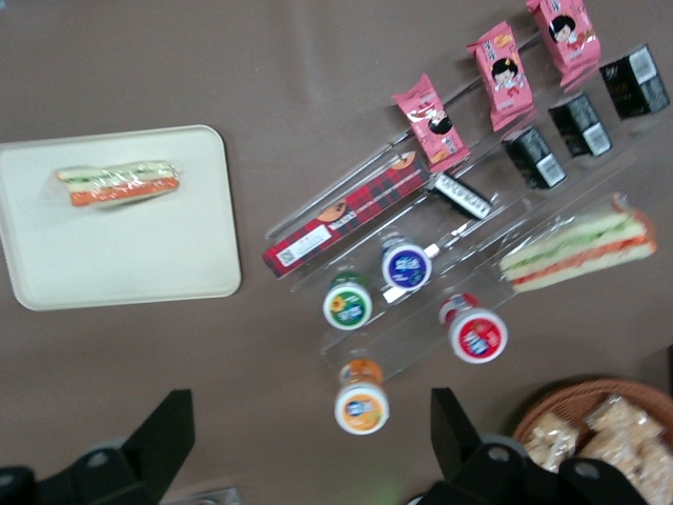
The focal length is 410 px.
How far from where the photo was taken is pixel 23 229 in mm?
647

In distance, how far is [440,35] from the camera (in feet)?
1.893

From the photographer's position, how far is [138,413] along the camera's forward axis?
0.699 m

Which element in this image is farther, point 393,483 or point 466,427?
point 393,483

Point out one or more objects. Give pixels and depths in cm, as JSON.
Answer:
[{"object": "orange-lidded cup", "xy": [362, 403], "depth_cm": 42.8}, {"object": "tray", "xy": [126, 254], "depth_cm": 64.8}]

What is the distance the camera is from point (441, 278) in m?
0.627

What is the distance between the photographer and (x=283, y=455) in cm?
70.4

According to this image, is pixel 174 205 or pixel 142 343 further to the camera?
pixel 142 343

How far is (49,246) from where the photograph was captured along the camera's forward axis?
650mm

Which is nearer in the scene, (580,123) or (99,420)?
(580,123)

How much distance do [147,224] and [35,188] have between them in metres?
0.187

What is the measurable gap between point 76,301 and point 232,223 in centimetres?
30.0

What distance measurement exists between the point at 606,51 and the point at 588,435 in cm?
59.3

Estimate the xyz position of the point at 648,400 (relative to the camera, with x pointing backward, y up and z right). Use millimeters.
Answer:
(-619, -227, 474)

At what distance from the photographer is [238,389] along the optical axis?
68.4 centimetres

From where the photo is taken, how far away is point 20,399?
702 mm

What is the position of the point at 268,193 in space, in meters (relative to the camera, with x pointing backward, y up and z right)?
(-0.625, 0.092, -0.111)

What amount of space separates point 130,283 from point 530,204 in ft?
2.101
